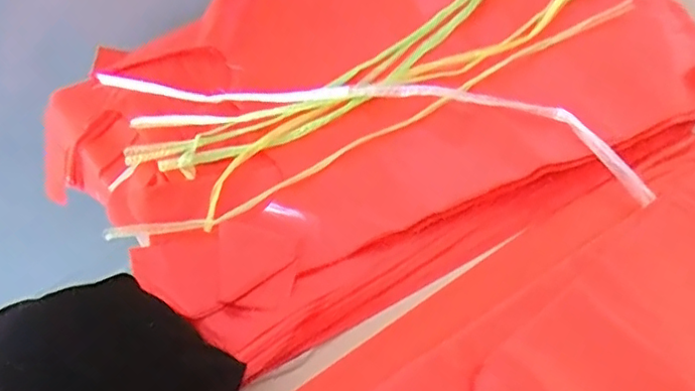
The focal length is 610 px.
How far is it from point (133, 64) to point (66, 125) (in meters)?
0.083

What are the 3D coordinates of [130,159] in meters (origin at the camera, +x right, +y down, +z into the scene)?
(-0.181, -0.030, 0.507)

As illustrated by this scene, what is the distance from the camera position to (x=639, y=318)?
42.0 cm

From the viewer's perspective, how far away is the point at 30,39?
68.9cm

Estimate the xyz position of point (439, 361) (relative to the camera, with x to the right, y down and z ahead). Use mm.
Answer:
(62, 112, 411)

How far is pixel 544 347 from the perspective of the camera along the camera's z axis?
0.412 metres

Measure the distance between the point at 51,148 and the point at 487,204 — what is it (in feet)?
1.321

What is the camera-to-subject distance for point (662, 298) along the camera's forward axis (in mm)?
426

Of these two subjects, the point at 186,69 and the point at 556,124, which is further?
the point at 186,69

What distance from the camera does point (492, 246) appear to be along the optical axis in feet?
1.508

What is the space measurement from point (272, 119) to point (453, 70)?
0.535 ft

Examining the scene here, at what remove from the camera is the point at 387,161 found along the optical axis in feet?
1.608

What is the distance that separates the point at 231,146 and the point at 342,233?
5.01 inches

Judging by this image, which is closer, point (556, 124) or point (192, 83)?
point (556, 124)

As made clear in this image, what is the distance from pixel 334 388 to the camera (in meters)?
0.413

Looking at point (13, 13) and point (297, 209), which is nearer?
point (297, 209)

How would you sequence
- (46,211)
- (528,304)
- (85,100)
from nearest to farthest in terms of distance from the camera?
(528,304)
(85,100)
(46,211)

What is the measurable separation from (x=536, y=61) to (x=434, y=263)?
209mm

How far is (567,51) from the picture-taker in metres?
0.532

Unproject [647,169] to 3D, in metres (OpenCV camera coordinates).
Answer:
(0.240, -0.021, 0.487)

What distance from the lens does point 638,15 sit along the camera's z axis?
542 millimetres

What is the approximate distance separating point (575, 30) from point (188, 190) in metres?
0.364

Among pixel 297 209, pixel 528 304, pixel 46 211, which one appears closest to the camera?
pixel 528 304
